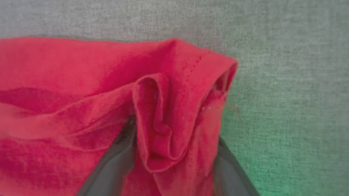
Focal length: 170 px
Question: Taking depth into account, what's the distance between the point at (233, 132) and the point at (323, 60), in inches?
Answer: about 2.2in

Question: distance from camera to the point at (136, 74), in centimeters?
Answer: about 9.3cm

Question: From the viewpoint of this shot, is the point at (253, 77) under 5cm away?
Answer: nope

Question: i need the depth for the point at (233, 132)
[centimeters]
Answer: about 9.3cm

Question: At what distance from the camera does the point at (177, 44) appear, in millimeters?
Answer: about 87mm

